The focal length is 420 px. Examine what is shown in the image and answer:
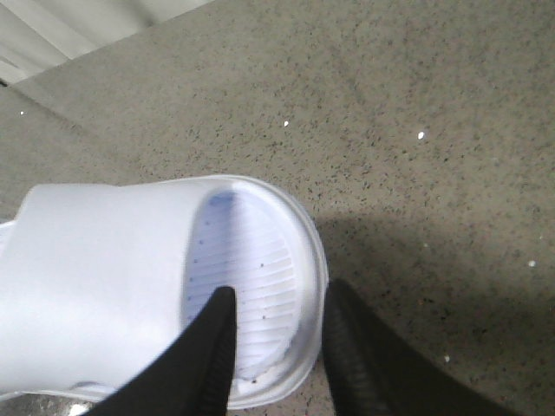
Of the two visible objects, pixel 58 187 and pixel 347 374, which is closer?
pixel 347 374

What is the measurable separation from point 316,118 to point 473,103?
0.13 metres

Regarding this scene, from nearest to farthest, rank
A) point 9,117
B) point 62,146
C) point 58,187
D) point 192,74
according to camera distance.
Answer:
point 58,187, point 192,74, point 62,146, point 9,117

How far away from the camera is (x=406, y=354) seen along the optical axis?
0.254ft

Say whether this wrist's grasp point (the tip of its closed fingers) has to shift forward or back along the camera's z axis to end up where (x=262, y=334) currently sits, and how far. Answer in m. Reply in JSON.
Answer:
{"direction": "forward", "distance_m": 0.050}

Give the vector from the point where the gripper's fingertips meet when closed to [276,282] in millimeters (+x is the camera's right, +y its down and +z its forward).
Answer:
(-3, 2, 55)

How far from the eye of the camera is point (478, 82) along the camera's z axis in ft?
1.03

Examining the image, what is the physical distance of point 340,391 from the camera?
96mm

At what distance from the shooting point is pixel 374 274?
0.949 ft

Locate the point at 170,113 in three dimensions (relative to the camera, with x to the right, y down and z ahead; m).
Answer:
(-0.134, -0.104, 0.516)

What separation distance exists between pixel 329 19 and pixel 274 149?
0.498 feet

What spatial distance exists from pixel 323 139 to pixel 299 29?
15.5 cm

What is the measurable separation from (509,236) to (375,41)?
217 mm

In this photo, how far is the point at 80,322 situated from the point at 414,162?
9.50 inches

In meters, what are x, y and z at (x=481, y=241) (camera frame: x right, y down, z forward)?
(0.123, 0.026, 0.262)

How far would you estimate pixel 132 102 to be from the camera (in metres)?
0.58

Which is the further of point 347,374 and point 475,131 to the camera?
point 475,131

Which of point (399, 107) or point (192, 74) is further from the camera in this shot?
point (192, 74)

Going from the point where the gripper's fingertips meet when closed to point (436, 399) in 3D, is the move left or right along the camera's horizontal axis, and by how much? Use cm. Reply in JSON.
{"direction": "right", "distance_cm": 2.2}

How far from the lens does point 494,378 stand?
0.743ft

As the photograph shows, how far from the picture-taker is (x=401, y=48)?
36.6cm

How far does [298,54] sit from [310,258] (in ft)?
1.06

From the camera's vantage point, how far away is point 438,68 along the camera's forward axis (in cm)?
33.7

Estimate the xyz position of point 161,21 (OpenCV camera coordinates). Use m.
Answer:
(-0.176, -0.263, 0.633)

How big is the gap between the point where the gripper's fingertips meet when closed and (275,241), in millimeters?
61

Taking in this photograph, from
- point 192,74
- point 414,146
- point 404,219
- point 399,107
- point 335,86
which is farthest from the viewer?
point 192,74

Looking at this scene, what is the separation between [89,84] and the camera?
26.40 inches
